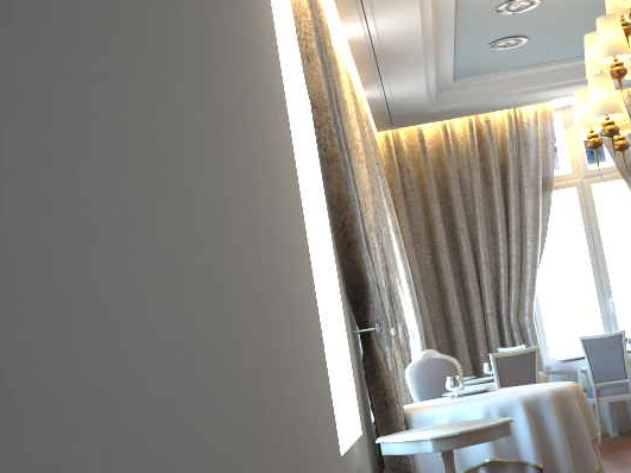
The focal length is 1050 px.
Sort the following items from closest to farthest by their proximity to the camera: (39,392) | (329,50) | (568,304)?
1. (39,392)
2. (329,50)
3. (568,304)

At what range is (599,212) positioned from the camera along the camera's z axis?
19866 mm

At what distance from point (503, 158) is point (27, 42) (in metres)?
12.0

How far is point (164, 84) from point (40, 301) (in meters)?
1.26

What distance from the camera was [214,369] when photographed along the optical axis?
9.62 feet

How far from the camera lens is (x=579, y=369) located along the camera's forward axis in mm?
11528

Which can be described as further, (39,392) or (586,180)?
(586,180)

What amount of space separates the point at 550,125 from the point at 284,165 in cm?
883

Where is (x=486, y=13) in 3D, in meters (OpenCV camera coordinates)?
(1.66, -2.16, 10.10)

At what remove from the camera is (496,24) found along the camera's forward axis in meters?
10.5

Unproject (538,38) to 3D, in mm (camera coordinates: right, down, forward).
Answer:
(2417, -2140, 11257)

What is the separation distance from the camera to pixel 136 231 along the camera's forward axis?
2.38 metres

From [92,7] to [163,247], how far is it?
23.9 inches

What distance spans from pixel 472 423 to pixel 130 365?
14.6ft

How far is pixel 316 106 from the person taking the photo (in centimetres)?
713

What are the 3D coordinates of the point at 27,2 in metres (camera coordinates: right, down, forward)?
(-0.52, -0.42, 1.92)

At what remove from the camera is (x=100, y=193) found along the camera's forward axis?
7.09 ft

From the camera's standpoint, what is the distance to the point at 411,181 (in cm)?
1364

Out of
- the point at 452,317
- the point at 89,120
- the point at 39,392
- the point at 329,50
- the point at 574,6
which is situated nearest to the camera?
the point at 39,392

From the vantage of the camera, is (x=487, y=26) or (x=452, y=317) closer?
(x=487, y=26)

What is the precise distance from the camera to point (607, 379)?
1068 centimetres

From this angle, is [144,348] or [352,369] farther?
[352,369]

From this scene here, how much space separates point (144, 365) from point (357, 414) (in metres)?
4.78
